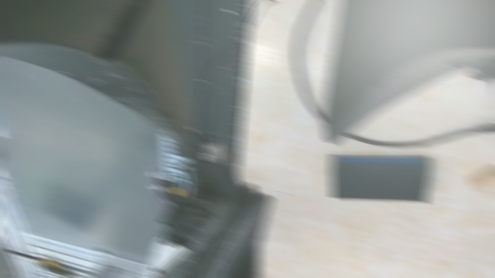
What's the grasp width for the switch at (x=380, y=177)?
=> 7.0 cm
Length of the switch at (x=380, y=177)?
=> 13.7 cm
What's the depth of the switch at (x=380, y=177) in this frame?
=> 55.5 cm
